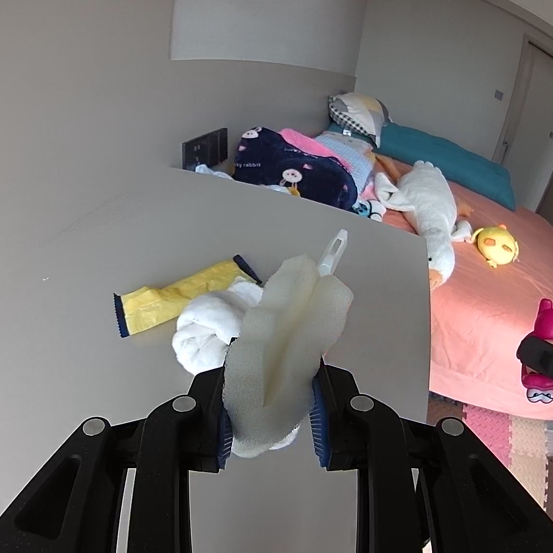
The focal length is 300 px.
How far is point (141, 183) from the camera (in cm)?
46.8
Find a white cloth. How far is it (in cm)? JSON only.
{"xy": [201, 331], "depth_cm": 20.7}
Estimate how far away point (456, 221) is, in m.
1.13
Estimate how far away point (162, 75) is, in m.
0.40
